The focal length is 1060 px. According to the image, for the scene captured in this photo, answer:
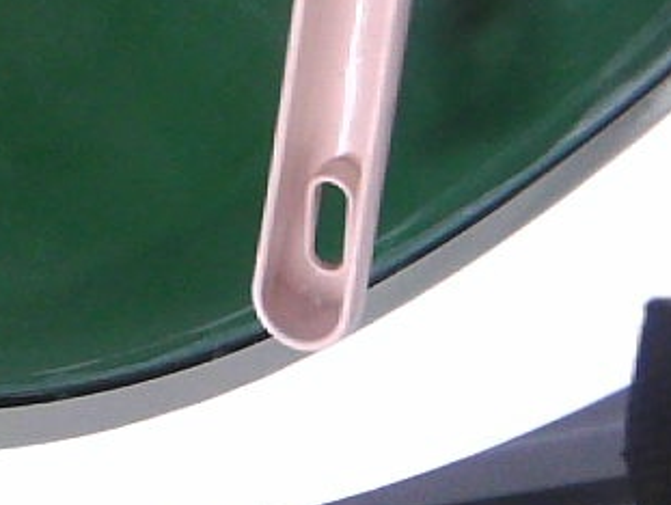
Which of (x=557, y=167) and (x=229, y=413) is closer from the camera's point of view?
(x=557, y=167)

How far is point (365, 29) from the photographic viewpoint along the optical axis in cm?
27.0

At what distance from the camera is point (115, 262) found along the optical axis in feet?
1.516

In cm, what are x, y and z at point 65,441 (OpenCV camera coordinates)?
(-12.5, 8.6, 50.7)

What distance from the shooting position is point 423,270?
363 mm

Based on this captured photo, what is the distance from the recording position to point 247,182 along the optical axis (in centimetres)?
40.4

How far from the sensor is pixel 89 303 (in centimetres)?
48.5

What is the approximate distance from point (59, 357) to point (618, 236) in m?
0.302

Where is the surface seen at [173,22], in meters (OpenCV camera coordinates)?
(-0.058, -0.082, 0.376)

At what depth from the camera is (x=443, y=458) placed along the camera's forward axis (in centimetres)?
39.5

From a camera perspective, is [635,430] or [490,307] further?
[490,307]

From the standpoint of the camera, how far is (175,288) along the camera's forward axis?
45.5 cm

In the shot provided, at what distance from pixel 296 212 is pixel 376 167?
0.089 feet

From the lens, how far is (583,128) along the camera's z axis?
0.328 meters

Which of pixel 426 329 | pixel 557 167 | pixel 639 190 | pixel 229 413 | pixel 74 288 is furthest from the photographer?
pixel 74 288

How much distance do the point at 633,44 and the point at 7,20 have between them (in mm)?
238

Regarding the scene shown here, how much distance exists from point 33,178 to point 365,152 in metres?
0.221
